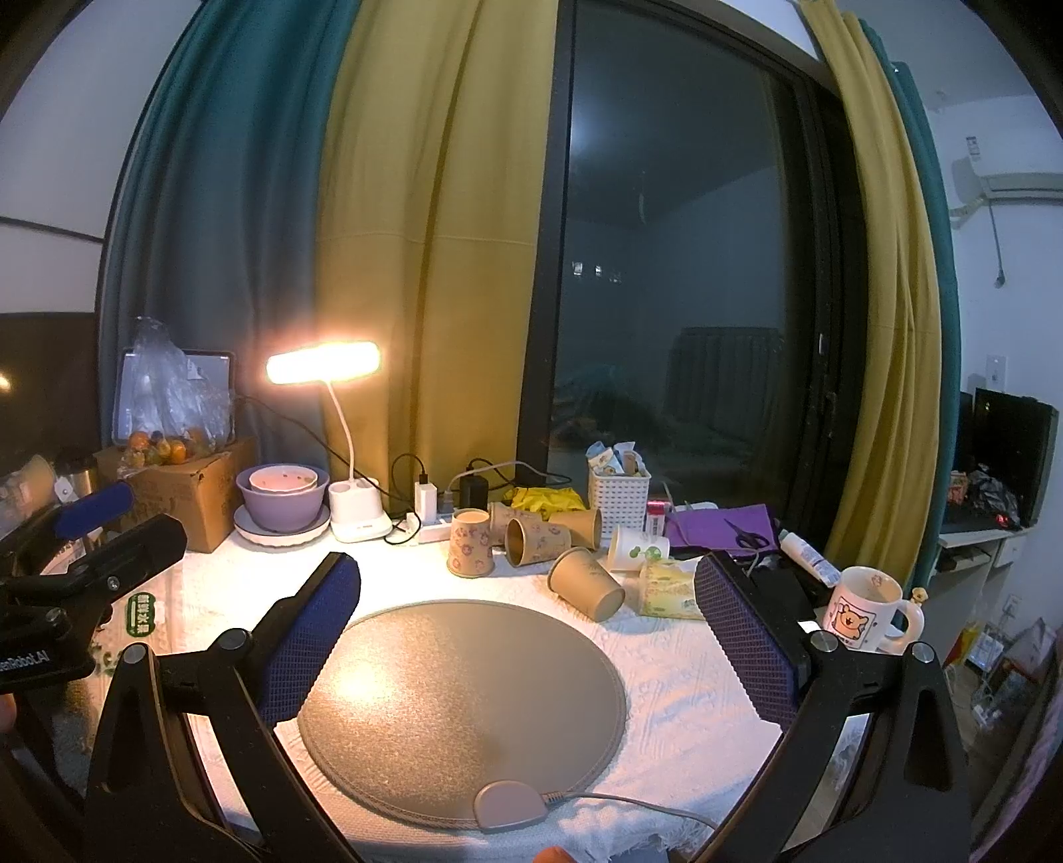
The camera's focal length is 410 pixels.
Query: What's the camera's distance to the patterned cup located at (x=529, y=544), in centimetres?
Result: 56.7 cm.
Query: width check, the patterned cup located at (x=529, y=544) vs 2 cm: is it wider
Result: Yes.
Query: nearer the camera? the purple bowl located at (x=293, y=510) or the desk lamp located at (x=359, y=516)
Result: The purple bowl.
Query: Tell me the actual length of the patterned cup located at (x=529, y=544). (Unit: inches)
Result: 4.0 in.
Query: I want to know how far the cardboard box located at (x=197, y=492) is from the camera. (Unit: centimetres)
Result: 44.0 cm.
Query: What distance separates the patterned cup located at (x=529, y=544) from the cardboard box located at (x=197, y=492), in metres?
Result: 0.495 m.
